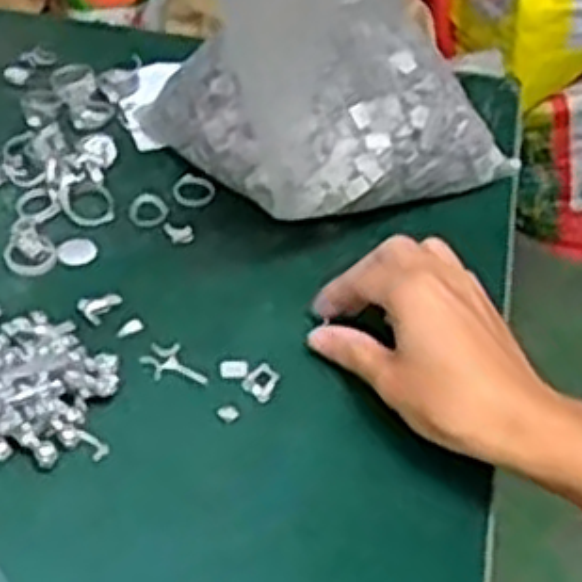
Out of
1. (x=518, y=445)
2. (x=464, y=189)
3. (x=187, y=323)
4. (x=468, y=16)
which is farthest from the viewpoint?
(x=468, y=16)

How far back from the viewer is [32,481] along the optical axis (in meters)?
0.505

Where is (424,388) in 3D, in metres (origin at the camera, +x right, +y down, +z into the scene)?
(0.055, 0.040, 0.494)

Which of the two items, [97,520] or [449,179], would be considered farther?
[449,179]

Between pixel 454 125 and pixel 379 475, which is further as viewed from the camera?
pixel 454 125

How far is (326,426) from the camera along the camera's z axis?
535 mm

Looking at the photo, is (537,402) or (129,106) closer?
(537,402)

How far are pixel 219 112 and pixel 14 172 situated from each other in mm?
125

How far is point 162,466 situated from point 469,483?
131 mm

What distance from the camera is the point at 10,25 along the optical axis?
727mm

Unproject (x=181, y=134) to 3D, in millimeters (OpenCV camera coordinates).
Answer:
(-57, -82, 622)

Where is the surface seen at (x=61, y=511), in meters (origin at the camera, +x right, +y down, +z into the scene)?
(-0.096, 0.092, 0.496)

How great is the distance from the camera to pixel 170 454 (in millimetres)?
520

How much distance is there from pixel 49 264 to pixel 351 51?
182 mm

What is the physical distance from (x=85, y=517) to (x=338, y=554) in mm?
106

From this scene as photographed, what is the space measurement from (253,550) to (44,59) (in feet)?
1.128

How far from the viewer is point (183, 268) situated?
0.596 m

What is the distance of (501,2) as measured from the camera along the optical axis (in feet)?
4.854

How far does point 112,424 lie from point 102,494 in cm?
3.5

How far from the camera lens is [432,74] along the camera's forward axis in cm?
59.6

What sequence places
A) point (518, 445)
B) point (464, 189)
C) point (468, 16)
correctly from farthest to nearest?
1. point (468, 16)
2. point (464, 189)
3. point (518, 445)

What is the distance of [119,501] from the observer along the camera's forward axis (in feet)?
1.643

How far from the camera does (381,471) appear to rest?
518 millimetres
